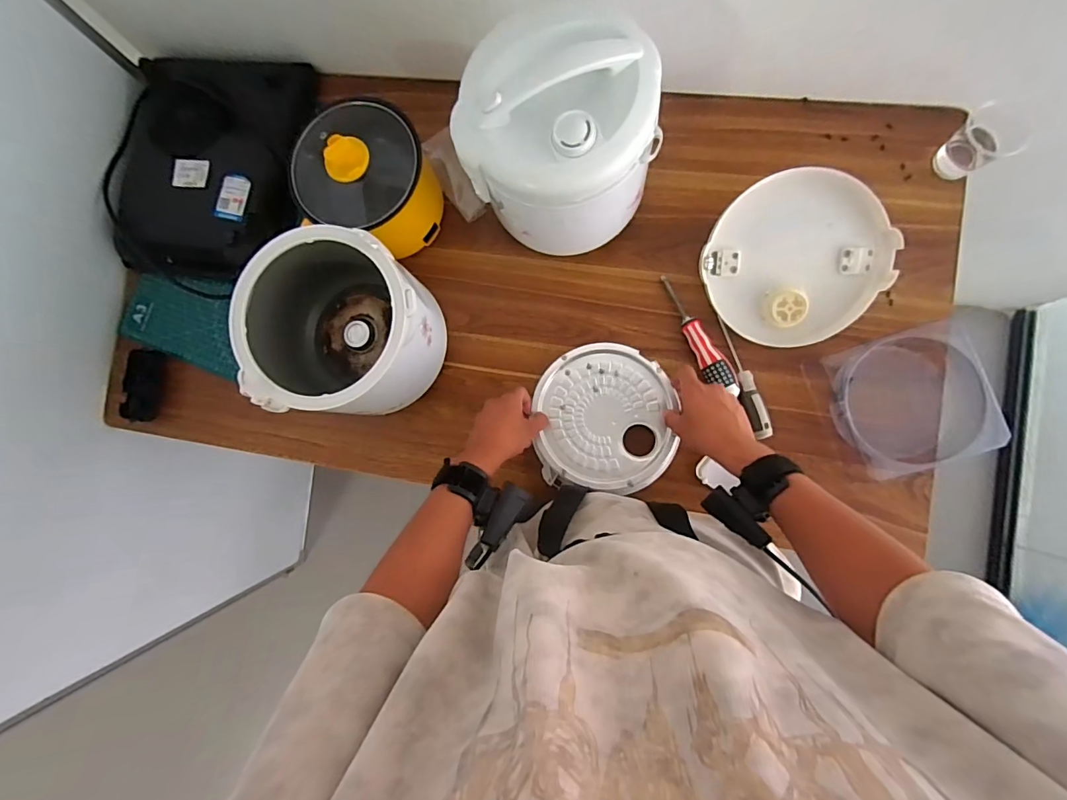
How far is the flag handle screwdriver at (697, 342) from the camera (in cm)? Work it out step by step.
Edge pixels: (664, 275), (719, 384)
Actual span across the view ≈ 15.8 cm
Span in the image = sqrt((719 - 664)^2 + (384 - 275)^2) = 122 px
Focal length ≈ 470 px
Depth = focal length * actual span / span in the image = 470 * 15.8 / 122 = 60.9 cm
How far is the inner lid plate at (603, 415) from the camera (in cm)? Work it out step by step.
Edge pixels: (605, 343), (605, 492)
Actual span across the view ≈ 19.6 cm
Span in the image = 492 - 343 = 149 px
Depth = focal length * actual span / span in the image = 470 * 19.6 / 149 = 61.8 cm
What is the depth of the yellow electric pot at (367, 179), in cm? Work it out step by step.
Edge pixels: (396, 107), (396, 258)
Actual span across the view ≈ 19.9 cm
Span in the image = 258 - 107 = 151 px
Depth = focal length * actual span / span in the image = 470 * 19.9 / 151 = 61.9 cm
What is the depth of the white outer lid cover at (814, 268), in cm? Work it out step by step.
Edge pixels: (701, 250), (903, 249)
Actual span across the view ≈ 24.8 cm
Span in the image = sqrt((903 - 701)^2 + (250 - 249)^2) = 202 px
Depth = focal length * actual span / span in the image = 470 * 24.8 / 202 = 57.7 cm
